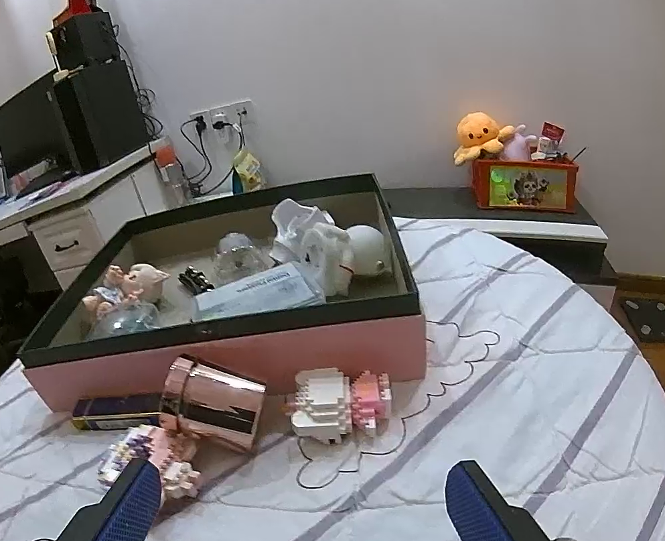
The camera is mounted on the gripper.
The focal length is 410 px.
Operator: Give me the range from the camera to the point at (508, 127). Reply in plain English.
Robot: Roughly 114.4 centimetres.
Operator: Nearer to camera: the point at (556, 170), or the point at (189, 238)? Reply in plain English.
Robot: That would be the point at (189, 238).
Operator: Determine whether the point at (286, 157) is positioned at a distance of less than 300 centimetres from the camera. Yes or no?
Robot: yes
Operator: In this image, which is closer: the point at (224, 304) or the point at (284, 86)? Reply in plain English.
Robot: The point at (224, 304).
